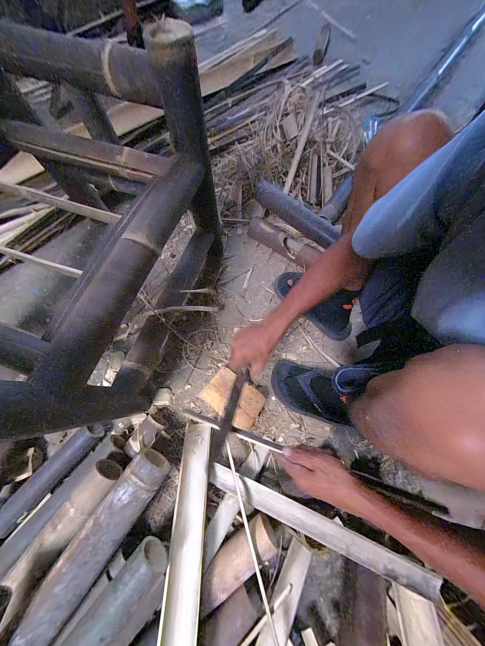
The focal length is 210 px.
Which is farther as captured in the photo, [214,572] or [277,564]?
[277,564]

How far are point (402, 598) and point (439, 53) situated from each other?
2.068 meters

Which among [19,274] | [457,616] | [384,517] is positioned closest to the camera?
[384,517]

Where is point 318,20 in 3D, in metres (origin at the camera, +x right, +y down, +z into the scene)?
(0.321, -1.277, 0.871)

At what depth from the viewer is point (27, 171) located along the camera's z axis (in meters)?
0.626

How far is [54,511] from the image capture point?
474mm

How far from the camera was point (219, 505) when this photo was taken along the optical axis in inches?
19.86

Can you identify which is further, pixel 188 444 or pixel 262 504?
pixel 188 444

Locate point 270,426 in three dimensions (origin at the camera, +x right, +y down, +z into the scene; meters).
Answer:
(0.080, 0.294, 0.583)

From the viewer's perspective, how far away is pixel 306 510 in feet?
1.496

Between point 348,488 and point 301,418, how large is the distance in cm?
29.3

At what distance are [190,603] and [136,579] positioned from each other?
0.129 meters

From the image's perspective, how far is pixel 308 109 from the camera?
2.322 ft

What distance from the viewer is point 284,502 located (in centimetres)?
46.7

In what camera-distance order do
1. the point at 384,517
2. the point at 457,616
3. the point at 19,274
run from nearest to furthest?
the point at 384,517 < the point at 457,616 < the point at 19,274

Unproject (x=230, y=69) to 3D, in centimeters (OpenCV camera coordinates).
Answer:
(-5.2, -114.0, 92.8)

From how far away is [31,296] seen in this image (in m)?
0.695

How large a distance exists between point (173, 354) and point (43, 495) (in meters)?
0.438

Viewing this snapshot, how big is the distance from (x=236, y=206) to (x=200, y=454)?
869 mm

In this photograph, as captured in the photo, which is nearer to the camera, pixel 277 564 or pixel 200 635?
pixel 200 635

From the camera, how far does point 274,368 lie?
616 mm

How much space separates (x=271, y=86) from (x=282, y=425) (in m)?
1.386

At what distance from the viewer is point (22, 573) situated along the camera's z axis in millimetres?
388
